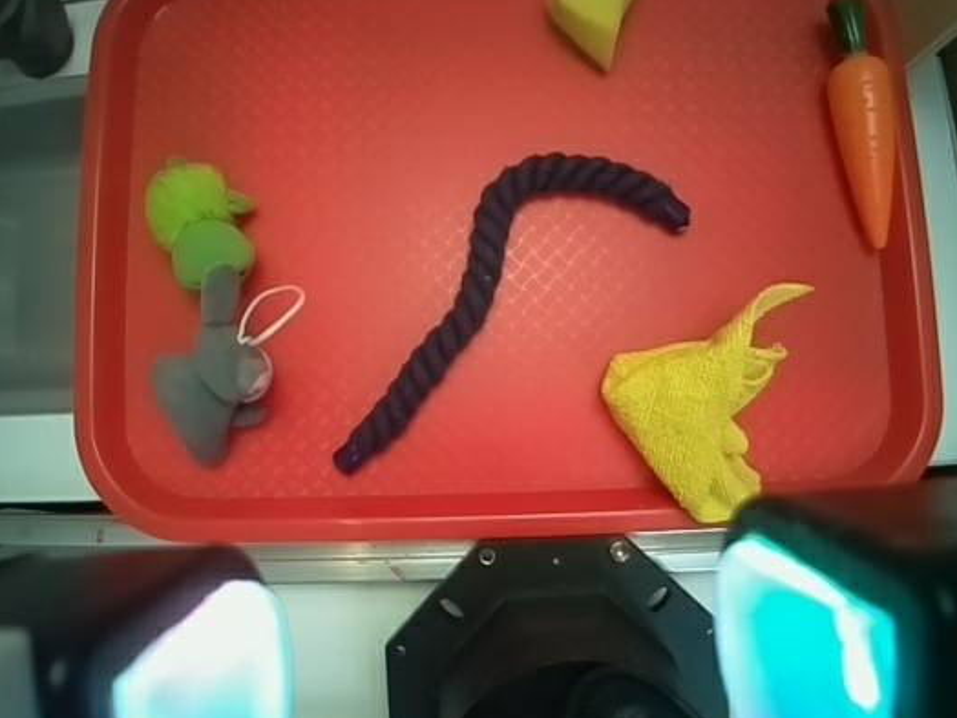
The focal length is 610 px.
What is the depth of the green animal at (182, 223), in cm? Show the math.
Physical size ≈ 4.0 cm
Endpoints: (149, 225), (236, 221)
Size in pixels = sqrt((236 - 149)^2 + (225 - 221)^2) = 87 px
Distance from the camera = focal length * physical size / size in pixels = 610 * 4.0 / 87 = 28.0 cm
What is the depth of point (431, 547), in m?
0.285
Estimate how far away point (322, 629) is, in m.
0.282
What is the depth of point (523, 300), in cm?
28.8
